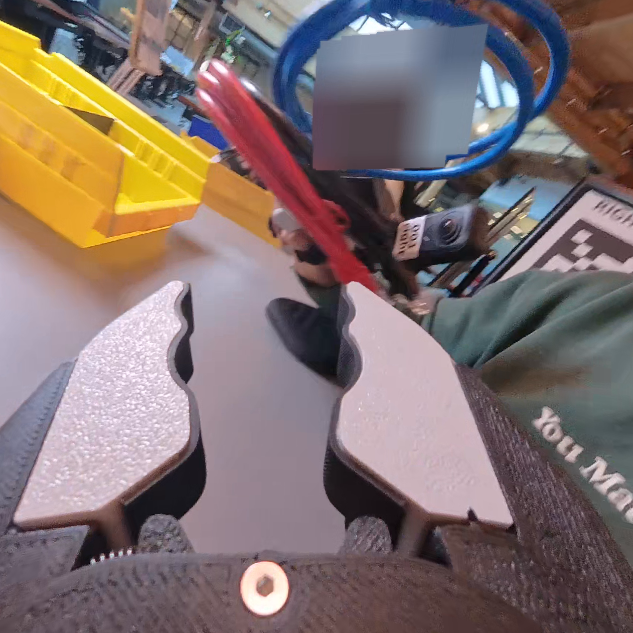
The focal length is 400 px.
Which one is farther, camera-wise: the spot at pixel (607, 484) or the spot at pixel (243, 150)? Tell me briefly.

Looks like the spot at pixel (607, 484).

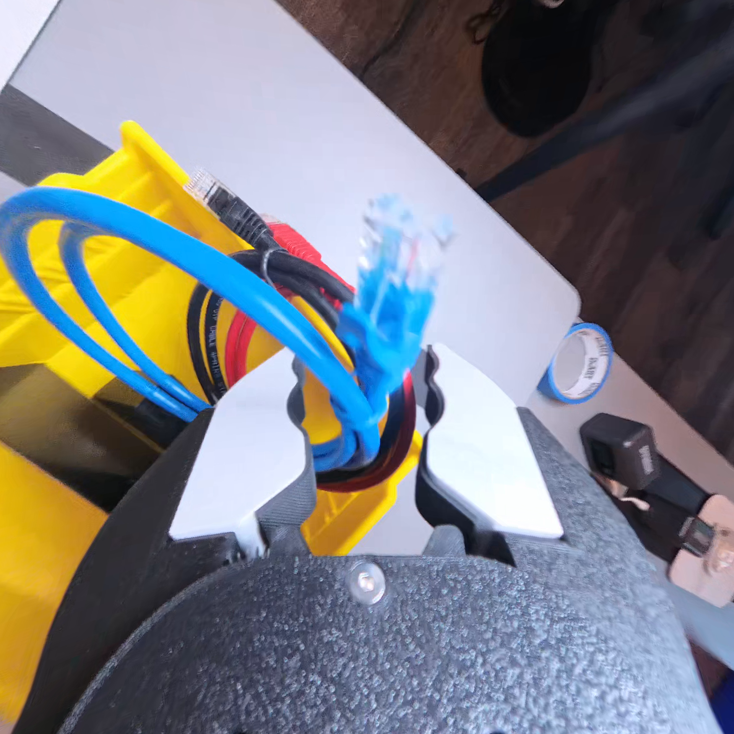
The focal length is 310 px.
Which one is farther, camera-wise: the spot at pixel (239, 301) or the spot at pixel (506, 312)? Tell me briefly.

Looks like the spot at pixel (506, 312).

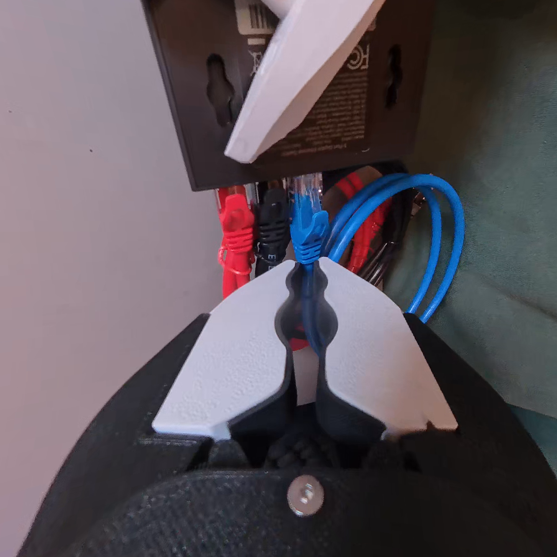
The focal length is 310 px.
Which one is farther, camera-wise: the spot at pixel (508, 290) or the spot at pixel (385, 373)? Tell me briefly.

Looks like the spot at pixel (508, 290).

